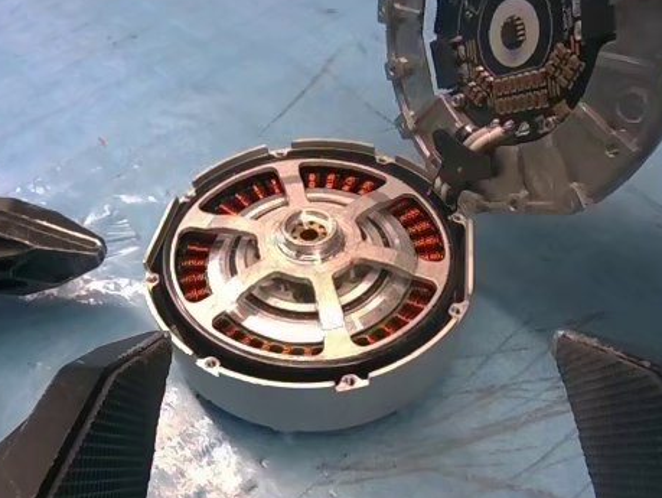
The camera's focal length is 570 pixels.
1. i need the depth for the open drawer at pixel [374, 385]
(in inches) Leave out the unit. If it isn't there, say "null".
null
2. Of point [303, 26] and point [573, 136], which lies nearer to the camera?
point [573, 136]
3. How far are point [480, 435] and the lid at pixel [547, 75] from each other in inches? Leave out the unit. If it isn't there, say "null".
3.9
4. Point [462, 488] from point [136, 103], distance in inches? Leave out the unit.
9.0
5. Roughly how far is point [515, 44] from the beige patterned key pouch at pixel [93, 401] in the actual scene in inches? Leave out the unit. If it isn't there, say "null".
null
